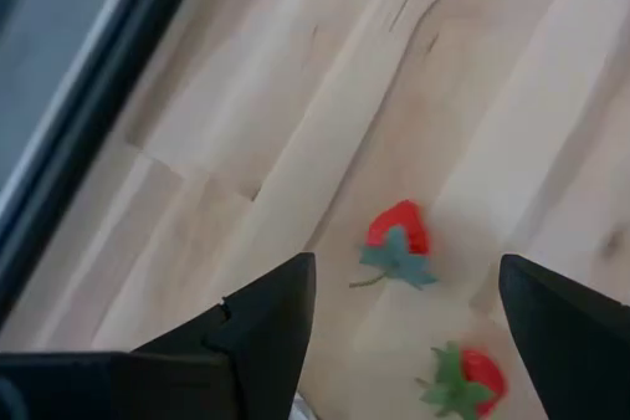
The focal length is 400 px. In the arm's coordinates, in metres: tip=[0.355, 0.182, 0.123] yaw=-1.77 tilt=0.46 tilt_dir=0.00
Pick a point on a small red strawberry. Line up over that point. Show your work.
Small red strawberry: pixel (403, 215)
Going straight down, the gripper lands at: (411, 255)
Gap right in the picture ≈ -0.005 m
Gap up in the picture ≈ 0.023 m
Picture right, in the arm's axes = (cos(yaw), sin(yaw)) = (cos(-1.77), sin(-1.77)) = (-0.198, -0.980)
Picture up, in the arm's axes = (-sin(yaw), cos(yaw)) = (0.980, -0.198)
Move = gap right * picture right + gap up * picture up = -0.005 * (-0.198, -0.980) + 0.023 * (0.980, -0.198) = (0.024, 0.000) m
Target = tip + move = (0.355, 0.182) + (0.024, 0.000) = (0.379, 0.182) m
Distance to move = sqrt(0.024^2 + 0.000^2) = 0.024 m
Lined up before moving (within 0.02 m)? 0.024 >= 0.02, so no
